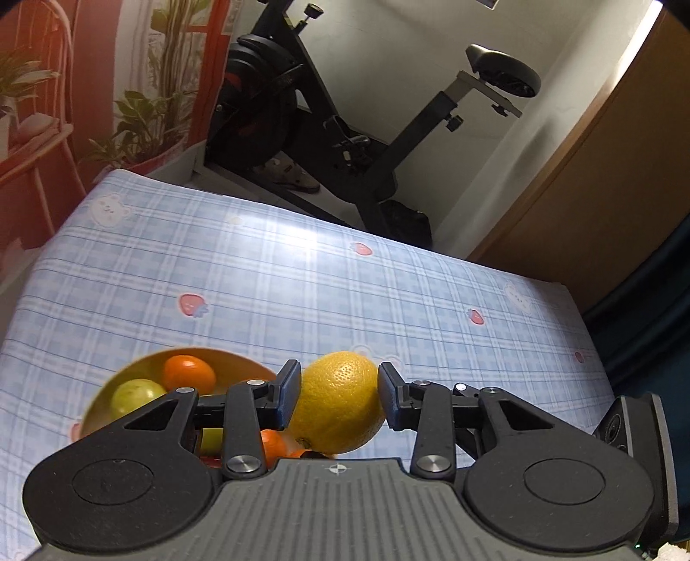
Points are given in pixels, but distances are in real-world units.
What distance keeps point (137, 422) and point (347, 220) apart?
118.8 centimetres

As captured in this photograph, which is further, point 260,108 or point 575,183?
point 260,108

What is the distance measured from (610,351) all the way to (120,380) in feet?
2.86

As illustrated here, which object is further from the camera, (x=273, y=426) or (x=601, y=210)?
(x=601, y=210)

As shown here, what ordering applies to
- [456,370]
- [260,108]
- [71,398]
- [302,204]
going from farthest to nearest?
[302,204] → [260,108] → [456,370] → [71,398]

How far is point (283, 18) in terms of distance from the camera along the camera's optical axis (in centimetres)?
66.8

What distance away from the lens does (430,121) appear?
0.76m

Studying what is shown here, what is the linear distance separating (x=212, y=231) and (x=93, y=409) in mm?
228

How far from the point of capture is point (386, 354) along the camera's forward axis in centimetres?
32.0

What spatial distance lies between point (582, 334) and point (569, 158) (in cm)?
33.8

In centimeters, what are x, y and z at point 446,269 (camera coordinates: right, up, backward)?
(15.6, 3.2, -44.7)

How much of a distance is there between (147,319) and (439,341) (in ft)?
1.00

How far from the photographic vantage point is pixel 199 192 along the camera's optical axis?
380mm

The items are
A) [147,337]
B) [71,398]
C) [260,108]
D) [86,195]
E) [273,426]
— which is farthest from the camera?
[260,108]

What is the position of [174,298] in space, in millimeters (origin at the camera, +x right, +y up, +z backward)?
(-152, -6, -270)

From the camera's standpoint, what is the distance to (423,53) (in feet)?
2.76

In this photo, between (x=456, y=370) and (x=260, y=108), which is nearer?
(x=456, y=370)

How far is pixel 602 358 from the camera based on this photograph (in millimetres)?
560

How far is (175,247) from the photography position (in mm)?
303

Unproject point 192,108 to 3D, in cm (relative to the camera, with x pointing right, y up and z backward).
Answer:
(-41.2, 51.7, -73.7)

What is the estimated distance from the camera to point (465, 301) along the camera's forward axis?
418mm

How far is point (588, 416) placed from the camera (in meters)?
0.37

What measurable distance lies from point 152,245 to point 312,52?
3.492 feet
